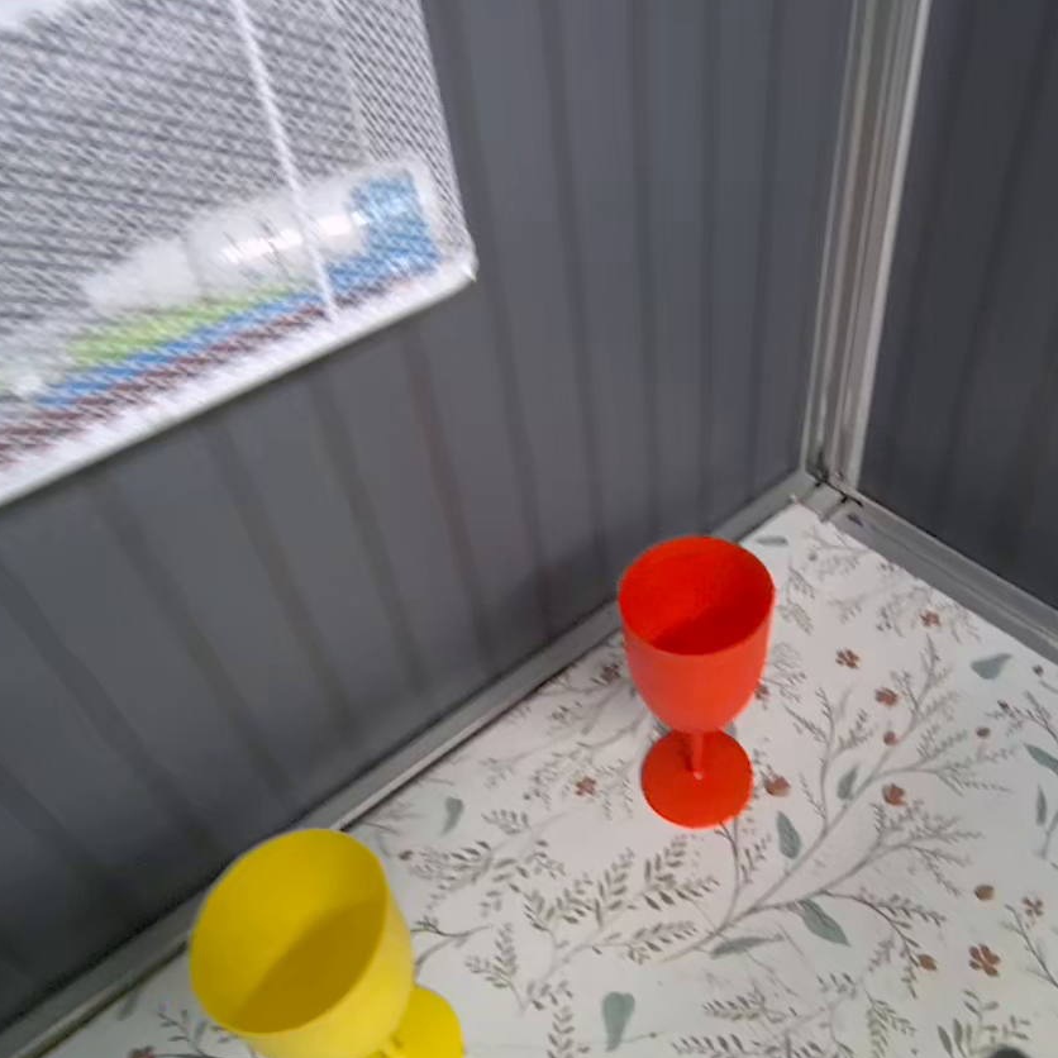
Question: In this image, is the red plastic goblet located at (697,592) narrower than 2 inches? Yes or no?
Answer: No

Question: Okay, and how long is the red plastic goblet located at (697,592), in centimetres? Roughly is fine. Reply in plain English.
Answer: End to end, the red plastic goblet located at (697,592) spans about 19 centimetres.

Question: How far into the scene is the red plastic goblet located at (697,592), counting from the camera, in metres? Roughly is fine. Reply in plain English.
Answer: The red plastic goblet located at (697,592) sits 0.50 metres from the camera.

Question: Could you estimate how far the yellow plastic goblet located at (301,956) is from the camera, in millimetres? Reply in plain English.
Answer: The distance from the camera to the yellow plastic goblet located at (301,956) is 396 millimetres.

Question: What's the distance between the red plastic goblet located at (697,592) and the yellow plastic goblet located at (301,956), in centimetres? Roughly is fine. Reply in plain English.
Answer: Straight-line distance, the red plastic goblet located at (697,592) to the yellow plastic goblet located at (301,956): 27 centimetres.

